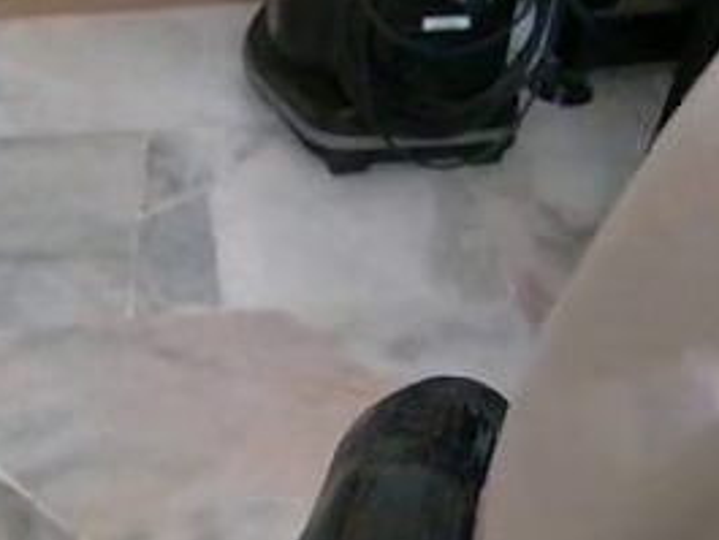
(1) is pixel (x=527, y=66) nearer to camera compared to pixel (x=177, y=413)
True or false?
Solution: False.
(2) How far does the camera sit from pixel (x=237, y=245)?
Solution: 42.9 inches.
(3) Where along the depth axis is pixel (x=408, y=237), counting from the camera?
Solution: 44.6 inches.
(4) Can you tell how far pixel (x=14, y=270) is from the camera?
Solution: 40.8 inches.
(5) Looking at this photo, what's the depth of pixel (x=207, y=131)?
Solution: 48.3 inches.
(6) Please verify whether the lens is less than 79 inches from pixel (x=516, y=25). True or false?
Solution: True.
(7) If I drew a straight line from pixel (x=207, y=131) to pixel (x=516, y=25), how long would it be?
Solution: 14.1 inches.
